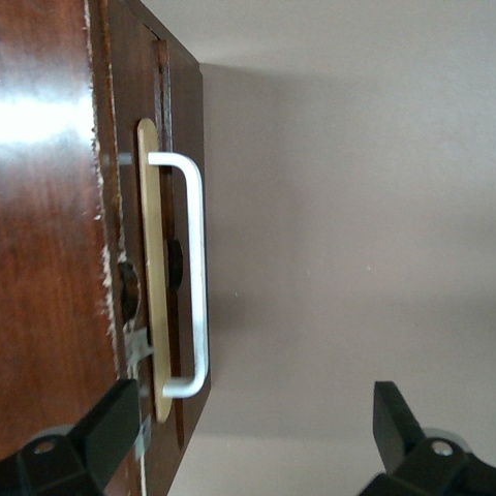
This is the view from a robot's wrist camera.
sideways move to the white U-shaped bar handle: 6.2 centimetres to the left.
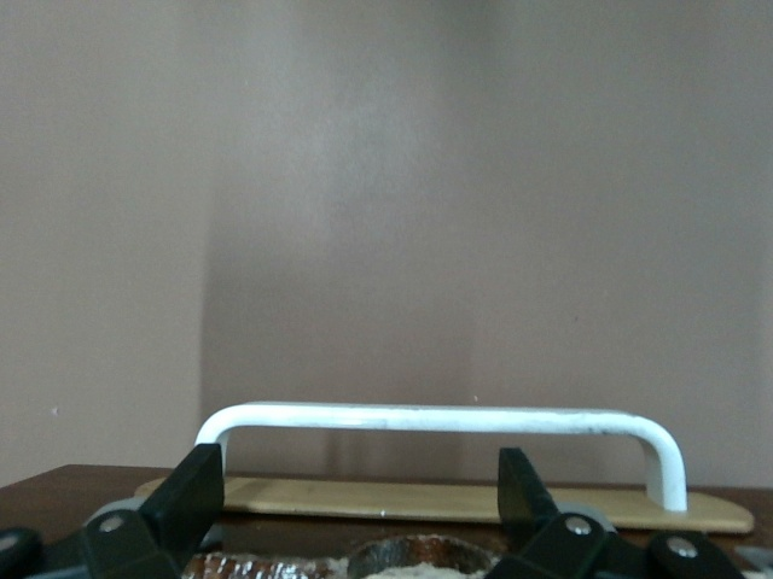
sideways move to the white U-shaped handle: 10.5 centimetres to the right.
